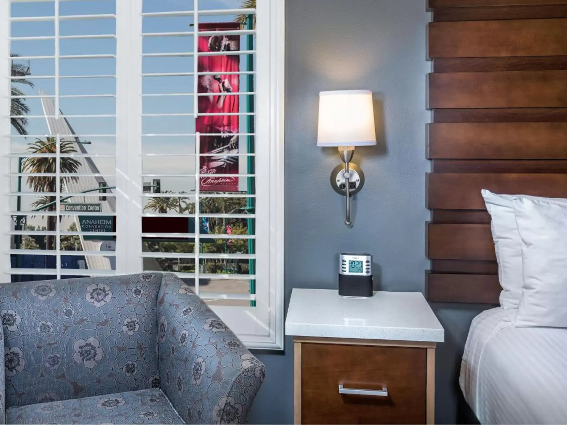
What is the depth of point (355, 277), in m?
2.232
